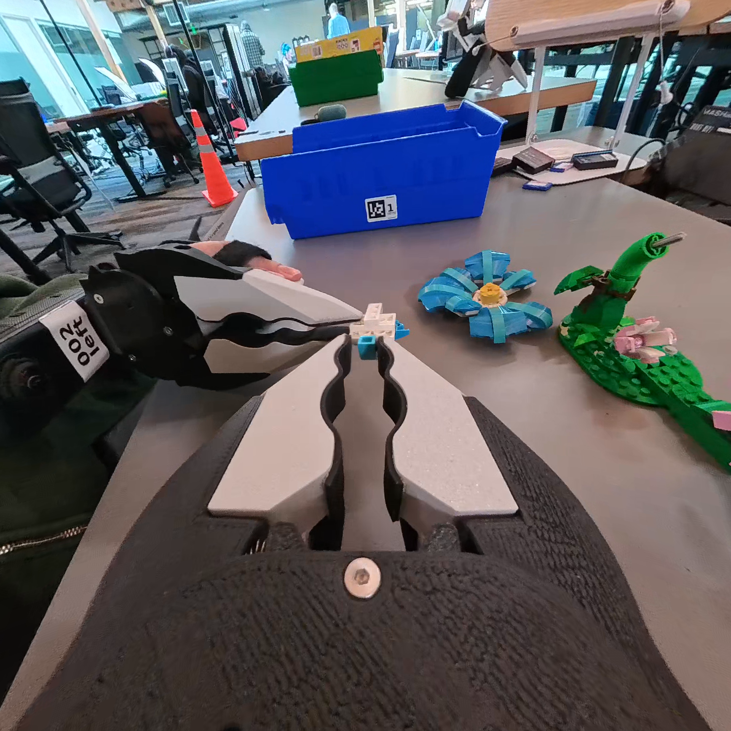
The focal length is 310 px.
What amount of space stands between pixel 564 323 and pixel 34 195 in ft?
9.38

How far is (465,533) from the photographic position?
2.41 inches

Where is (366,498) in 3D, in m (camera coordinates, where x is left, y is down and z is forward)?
(0.000, 0.075, 0.174)

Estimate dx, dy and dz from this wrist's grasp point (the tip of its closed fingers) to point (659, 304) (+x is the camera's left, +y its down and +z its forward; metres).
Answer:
(-0.242, -0.036, 0.099)

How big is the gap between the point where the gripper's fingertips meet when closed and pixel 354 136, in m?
0.50

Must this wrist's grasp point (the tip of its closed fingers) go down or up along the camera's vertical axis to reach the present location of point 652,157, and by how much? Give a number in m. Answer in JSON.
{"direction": "up", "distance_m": 0.271}

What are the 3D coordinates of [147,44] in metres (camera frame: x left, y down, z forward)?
(3.540, -5.209, 4.980)

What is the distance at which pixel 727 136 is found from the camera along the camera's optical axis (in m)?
0.40

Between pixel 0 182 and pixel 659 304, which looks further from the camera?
pixel 0 182

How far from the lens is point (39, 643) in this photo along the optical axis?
14.6cm

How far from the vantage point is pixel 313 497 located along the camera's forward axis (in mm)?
68

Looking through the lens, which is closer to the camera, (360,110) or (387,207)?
(387,207)

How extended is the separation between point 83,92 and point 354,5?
4538mm

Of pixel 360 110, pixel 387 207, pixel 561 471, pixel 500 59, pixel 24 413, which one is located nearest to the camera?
pixel 24 413

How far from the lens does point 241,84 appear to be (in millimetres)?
1354

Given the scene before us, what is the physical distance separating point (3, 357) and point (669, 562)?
0.30m

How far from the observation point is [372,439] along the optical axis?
0.20 m

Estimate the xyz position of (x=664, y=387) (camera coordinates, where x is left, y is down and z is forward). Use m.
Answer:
(-0.183, 0.013, 0.187)

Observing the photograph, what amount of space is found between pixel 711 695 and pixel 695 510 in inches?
2.83

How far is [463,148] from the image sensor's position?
0.35 meters

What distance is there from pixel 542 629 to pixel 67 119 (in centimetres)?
429.8

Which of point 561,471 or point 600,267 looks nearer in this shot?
point 561,471

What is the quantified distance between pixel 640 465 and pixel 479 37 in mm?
854

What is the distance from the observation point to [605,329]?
0.744 feet

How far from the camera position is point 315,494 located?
0.224 feet

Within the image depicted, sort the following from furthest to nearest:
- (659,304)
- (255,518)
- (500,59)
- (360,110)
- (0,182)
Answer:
1. (0,182)
2. (360,110)
3. (500,59)
4. (659,304)
5. (255,518)

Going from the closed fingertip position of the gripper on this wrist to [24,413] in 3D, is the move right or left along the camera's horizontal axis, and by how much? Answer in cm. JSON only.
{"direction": "left", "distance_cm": 14.9}
